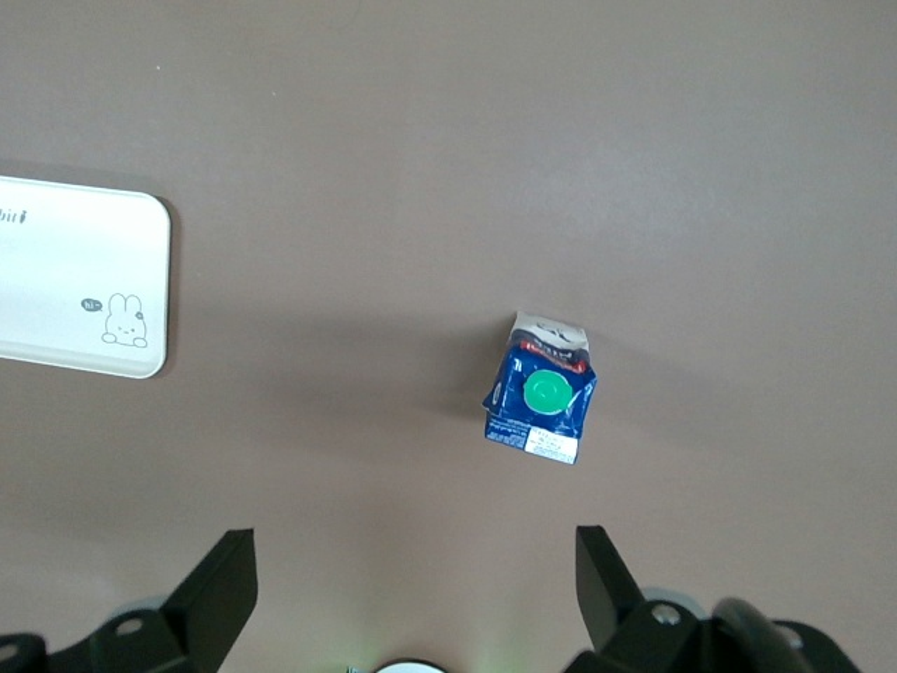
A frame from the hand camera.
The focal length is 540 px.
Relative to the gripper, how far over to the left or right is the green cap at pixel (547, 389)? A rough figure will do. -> Right: 85 mm
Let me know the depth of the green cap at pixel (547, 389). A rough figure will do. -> About 407 mm
